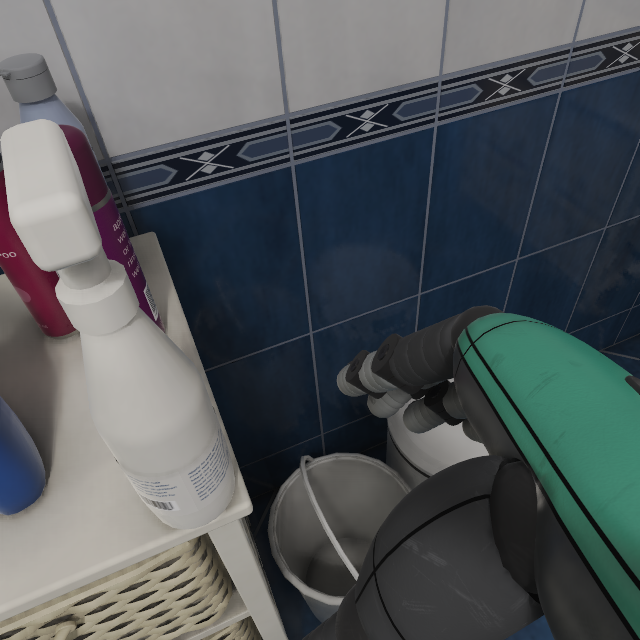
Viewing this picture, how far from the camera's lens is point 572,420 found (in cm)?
9.0

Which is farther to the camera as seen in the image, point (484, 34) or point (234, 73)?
point (484, 34)

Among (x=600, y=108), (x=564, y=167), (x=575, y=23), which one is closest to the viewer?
(x=575, y=23)

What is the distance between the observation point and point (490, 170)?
77.9 centimetres

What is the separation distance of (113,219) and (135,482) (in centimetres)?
18.1

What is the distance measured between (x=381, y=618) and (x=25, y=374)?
1.415 ft

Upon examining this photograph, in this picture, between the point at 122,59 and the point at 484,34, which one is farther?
the point at 484,34

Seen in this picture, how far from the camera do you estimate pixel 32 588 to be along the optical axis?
0.325 meters

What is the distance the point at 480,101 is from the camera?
69.1cm

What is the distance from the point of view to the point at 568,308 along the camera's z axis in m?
1.136

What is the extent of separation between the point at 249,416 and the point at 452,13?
0.672 metres

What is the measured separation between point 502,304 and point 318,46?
25.08 inches

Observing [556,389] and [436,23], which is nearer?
[556,389]

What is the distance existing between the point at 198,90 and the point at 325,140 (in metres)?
0.163

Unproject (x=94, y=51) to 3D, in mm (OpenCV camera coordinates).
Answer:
(-205, -244, 483)

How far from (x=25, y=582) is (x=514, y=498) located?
346 millimetres

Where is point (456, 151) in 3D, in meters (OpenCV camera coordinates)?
(0.188, -0.232, 0.730)

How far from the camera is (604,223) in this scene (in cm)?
98.4

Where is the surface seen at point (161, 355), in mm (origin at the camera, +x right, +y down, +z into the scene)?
(-76, 17, 255)

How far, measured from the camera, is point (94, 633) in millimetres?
425

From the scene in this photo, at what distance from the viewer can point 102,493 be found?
366 millimetres

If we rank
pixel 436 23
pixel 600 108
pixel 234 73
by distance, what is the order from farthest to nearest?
pixel 600 108
pixel 436 23
pixel 234 73

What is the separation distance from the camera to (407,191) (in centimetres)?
74.1
